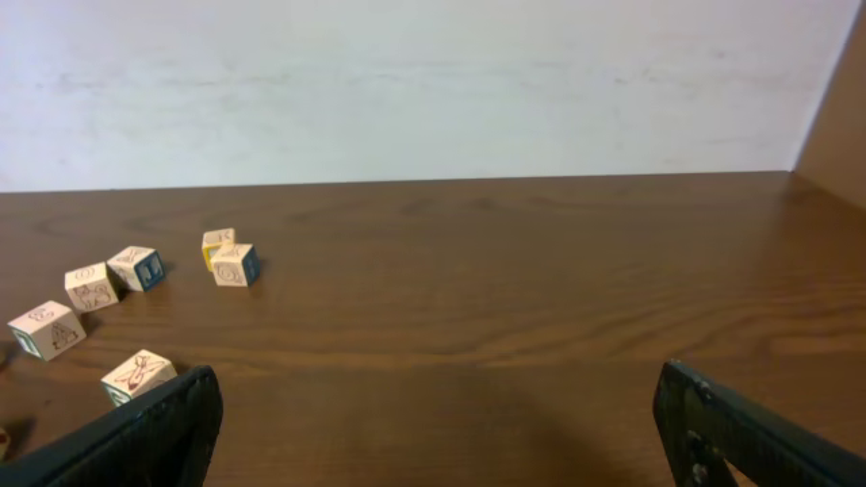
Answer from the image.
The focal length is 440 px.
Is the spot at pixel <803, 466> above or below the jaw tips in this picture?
In the picture, the spot at pixel <803, 466> is below the jaw tips.

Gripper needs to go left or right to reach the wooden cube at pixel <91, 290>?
To reach the wooden cube at pixel <91, 290>, the hand has to go left.

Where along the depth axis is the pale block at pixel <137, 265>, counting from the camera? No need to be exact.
The distance between the lens and the pale block at pixel <137, 265> is 39cm.

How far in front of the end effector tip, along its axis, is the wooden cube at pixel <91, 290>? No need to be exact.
The gripper's remaining advance to be level with the wooden cube at pixel <91, 290> is 24cm.

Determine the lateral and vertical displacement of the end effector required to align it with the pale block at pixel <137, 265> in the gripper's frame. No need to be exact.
The sideways and vertical offset from the gripper's axis to the pale block at pixel <137, 265> is 26cm to the left and 11cm down.

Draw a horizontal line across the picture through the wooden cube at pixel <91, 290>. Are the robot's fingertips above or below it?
The robot's fingertips appear below the wooden cube at pixel <91, 290> in the picture.

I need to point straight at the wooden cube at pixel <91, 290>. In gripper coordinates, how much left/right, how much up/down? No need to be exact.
The in-plane displacement from the gripper axis to the wooden cube at pixel <91, 290> amounts to 29cm to the left and 12cm down.

